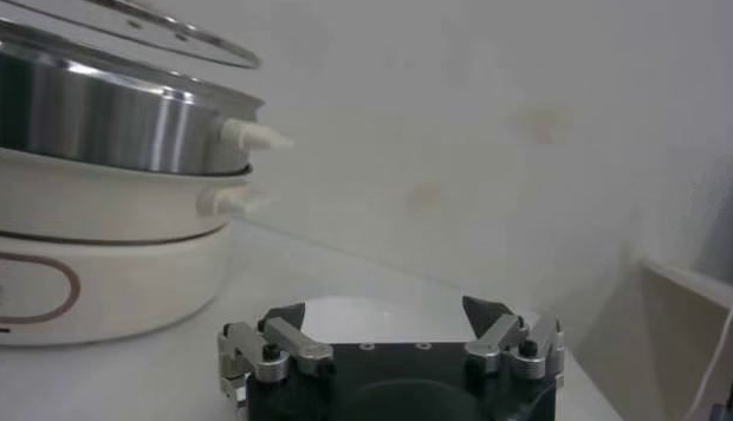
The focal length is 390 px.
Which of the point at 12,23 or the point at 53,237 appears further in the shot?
the point at 53,237

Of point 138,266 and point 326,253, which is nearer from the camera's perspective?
point 138,266

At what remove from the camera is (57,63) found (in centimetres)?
23.9

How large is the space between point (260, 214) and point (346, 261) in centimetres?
19.1

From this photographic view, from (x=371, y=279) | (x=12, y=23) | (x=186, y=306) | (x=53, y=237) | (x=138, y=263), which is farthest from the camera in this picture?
(x=371, y=279)

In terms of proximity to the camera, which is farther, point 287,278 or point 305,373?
point 287,278

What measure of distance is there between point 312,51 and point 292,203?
0.895 ft

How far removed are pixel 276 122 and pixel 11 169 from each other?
1.600 feet

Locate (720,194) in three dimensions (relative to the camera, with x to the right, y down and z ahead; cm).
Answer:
(60.1, -2.7, 65.2)

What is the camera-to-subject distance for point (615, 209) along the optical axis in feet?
2.202

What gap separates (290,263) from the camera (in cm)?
59.2

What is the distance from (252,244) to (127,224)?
13.33 inches

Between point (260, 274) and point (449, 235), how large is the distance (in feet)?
1.135

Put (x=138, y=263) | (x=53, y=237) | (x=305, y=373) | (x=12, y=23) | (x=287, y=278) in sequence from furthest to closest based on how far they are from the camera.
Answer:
(x=287, y=278) > (x=138, y=263) > (x=53, y=237) > (x=12, y=23) > (x=305, y=373)

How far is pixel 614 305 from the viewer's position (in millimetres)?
701

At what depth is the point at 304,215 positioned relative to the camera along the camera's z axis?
2.365ft

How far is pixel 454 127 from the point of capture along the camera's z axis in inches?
26.59

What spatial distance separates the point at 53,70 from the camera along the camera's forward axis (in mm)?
238

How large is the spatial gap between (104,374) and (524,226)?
0.631m

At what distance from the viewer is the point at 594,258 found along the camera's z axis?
688 millimetres

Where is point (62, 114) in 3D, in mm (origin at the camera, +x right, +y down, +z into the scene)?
(-193, -61, 246)

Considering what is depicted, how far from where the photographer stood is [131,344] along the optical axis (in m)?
0.324

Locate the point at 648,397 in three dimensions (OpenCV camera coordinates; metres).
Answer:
(0.538, 0.357, 0.726)
